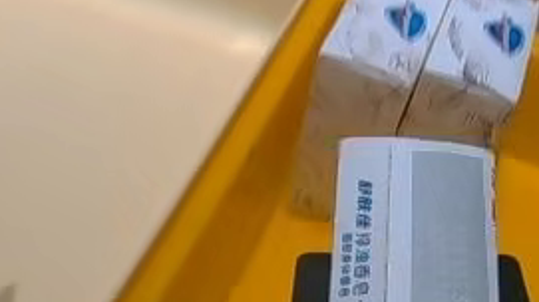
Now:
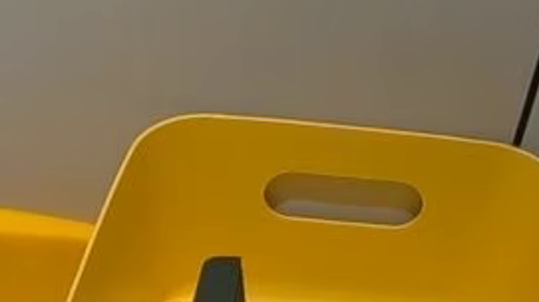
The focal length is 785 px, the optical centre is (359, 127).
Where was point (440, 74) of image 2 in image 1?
out of view
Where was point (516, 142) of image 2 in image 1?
out of view
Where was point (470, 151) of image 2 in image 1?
out of view
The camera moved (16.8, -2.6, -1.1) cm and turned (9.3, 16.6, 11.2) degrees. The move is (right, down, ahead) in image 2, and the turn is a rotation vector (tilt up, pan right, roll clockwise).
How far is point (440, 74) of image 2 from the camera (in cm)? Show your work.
Match in image 1: out of view, so can't triangulate
Depth ≈ 36.3 cm
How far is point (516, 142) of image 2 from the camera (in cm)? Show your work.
Match in image 1: out of view, so can't triangulate
Depth ≈ 38.8 cm
